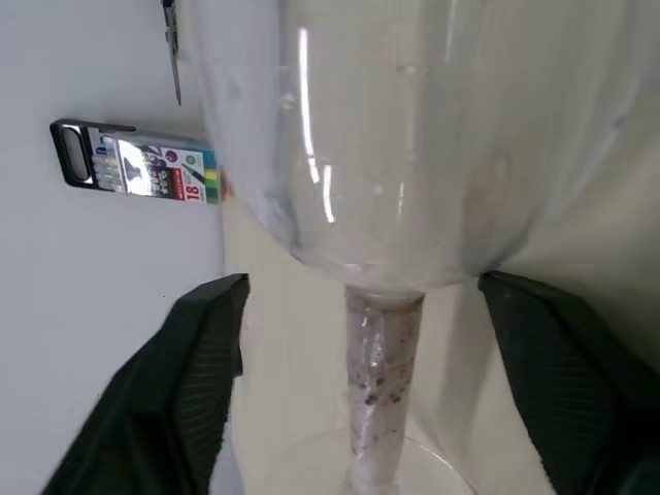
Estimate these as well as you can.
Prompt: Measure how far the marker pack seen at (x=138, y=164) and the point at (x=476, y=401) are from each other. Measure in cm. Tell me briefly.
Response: Estimated: 43.0 centimeters.

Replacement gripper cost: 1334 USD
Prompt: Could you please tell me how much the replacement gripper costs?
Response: The replacement gripper costs 1334 USD.

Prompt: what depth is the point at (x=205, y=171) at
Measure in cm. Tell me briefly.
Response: Maybe 43.4 centimeters.

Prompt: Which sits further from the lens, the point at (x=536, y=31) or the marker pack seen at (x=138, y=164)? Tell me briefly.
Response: Looks like the marker pack seen at (x=138, y=164).

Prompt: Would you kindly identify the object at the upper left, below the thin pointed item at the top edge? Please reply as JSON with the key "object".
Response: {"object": "pack of markers or pens"}

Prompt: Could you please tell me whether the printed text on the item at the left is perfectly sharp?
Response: No, the image is somewhat soft, so most of the small print is hard to read.

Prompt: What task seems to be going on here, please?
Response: The gripper seems to be reaching for or handling a clear, stemmed object that looks like a glass.

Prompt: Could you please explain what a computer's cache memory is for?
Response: Cache memory keeps frequently used data close to the processor so that it can be accessed more quickly.

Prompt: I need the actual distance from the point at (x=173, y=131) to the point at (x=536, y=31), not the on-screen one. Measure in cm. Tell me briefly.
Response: Estimated: 46.0 centimeters.

